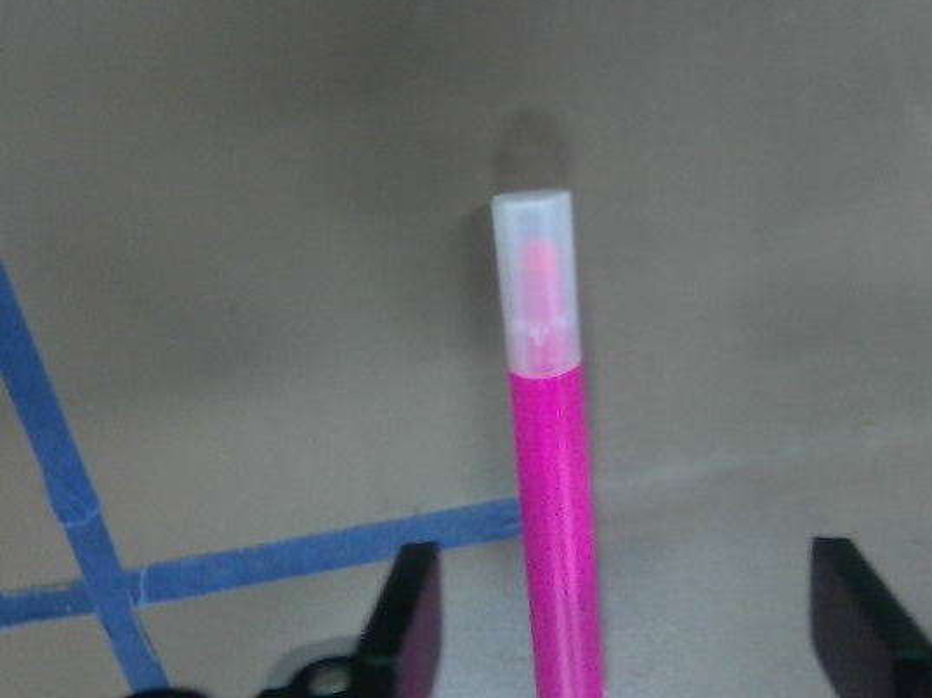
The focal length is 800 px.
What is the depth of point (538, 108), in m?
0.17
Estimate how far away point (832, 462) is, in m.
0.19
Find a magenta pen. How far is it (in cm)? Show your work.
Position in the image: (533, 230)
Edges: (516, 447), (587, 442)
Apparent span = sqrt((587 - 516)**2 + (447 - 442)**2) = 71 px
True span ~ 1.6 cm
Distance from the camera = focal length * true span / apparent span = 800 * 1.6 / 71 = 18.0 cm
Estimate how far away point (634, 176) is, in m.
0.17
